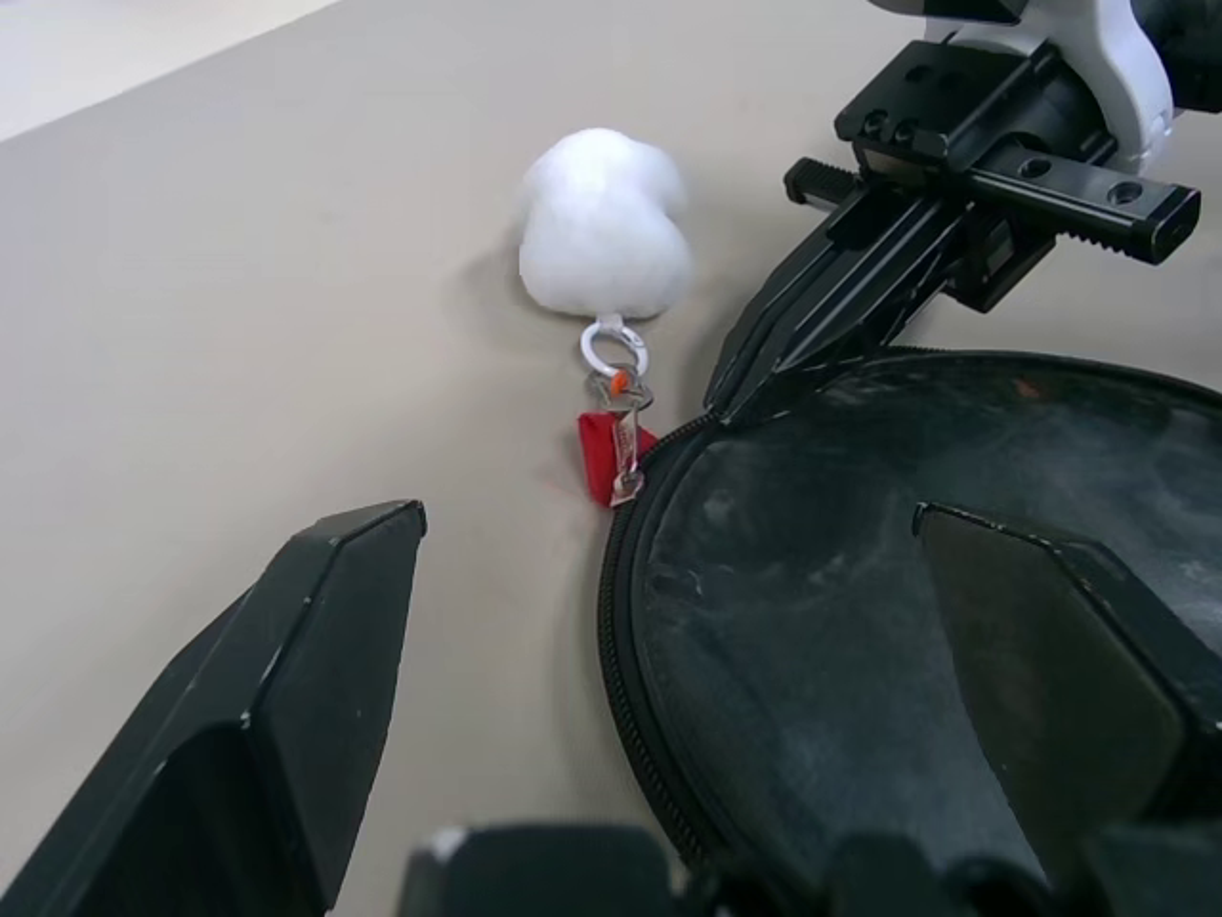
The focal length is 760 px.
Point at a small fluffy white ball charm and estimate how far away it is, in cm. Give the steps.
Location: (604, 253)
Edges: (603, 317), (612, 130)
Size in the image = √((612 - 603)² + (317 - 130)²) = 187 px
True size ≈ 6.0 cm
Depth = focal length × true size / size in the image = 760 × 6.0 / 187 = 24.4 cm
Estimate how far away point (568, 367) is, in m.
0.236
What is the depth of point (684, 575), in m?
0.171
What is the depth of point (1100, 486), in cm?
18.6
